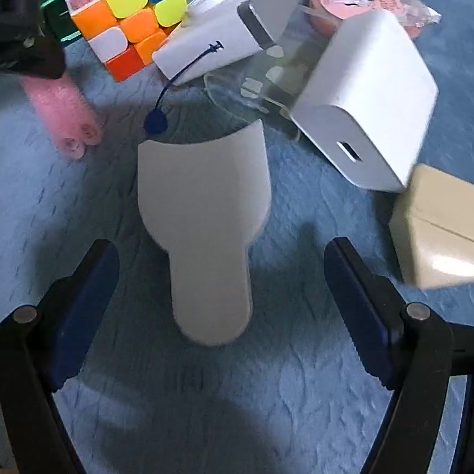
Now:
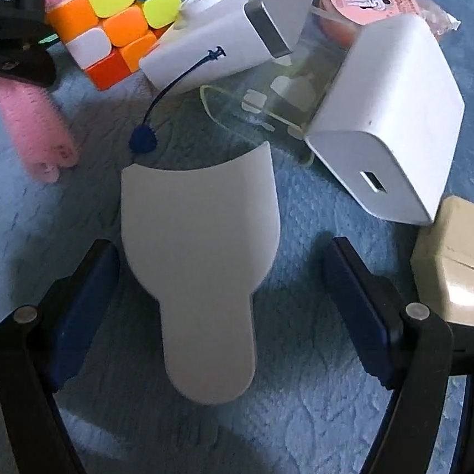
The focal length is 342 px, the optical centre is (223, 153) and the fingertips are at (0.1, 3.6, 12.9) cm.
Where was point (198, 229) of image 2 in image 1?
[203, 193]
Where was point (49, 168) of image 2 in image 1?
[75, 146]
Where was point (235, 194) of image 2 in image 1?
[232, 163]
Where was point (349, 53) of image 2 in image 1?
[329, 44]
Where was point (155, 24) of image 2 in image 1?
[165, 23]
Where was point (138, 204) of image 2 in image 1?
[151, 173]
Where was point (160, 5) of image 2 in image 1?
[169, 7]
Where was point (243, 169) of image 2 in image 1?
[238, 142]
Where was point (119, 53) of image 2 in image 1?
[134, 48]
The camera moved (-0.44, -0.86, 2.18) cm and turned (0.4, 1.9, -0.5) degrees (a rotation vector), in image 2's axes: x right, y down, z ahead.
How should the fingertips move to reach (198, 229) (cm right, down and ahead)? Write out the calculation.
Match in image 1: (203, 193)
Lens distortion: small
With the camera's turn undone = (203, 193) rotated by (-0.4, -1.9, 0.5) degrees = (191, 195)
Disparity in y = 195 − 229 = -34 px
Pixels from centre = 195 − 153 = 42 px
Depth = (focal length × move down − pixels from centre × move ahead) / disparity = (342 × (-0.86) − 42 × 2.18) / (-34) = (-294.12 − 91.56) / (-34) = -385.68 / (-34) = 11.3 cm
Right of the camera = (x − centre x) × depth / focal length = (198 − 223) × 11.3 / 342 = -0.8 cm
Down from the camera = (y − centre y) × depth / focal length = (229 − 153) × 11.3 / 342 = 2.5 cm
Offset = (right, down, depth) − fingertips = (-0.8, 2.5, 11.3) − (0.1, 3.6, 12.9) = (-0.9, -1.1, -1.6) cm
If I closed now, would that point be between the fingertips? maybe
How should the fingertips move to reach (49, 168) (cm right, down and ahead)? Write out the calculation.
Match in image 1: (75, 146)
Lens distortion: too large to triangulate
Estimated depth ≈ 12.4 cm
Right of the camera ≈ -6.9 cm
Down from the camera ≈ 0.6 cm
Offset = (right, down, depth) − fingertips = (-6.9, 0.6, 12.4) − (0.1, 3.6, 12.9) = (-7.0, -3.0, -0.5) cm
If I closed now, would that point be between the fingertips? no
